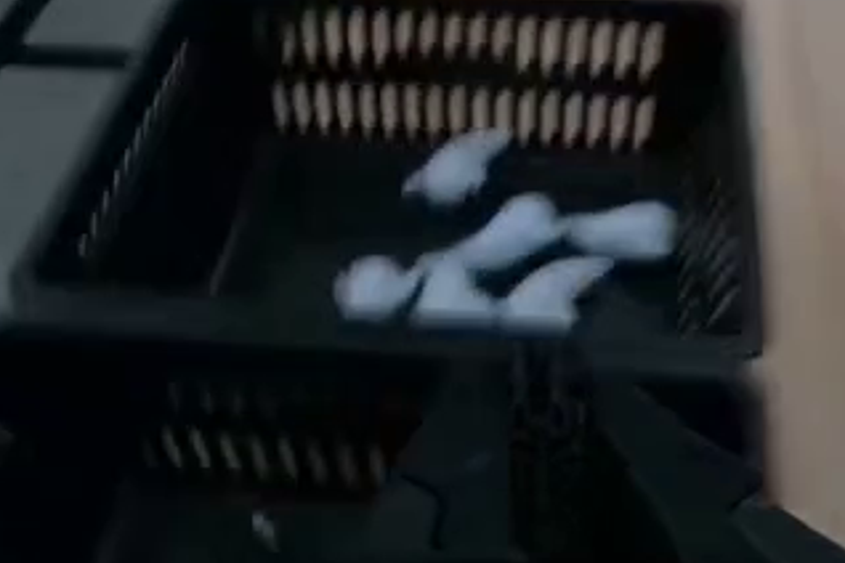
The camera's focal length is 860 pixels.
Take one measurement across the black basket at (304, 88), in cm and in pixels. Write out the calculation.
Actual size: about 15.2 cm
Edges: (94, 142), (749, 180)
Apparent size = sqrt((749 - 94)^2 + (180 - 142)^2) = 656 px
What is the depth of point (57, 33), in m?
1.565
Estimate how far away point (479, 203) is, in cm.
24.2
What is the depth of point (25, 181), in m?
1.327
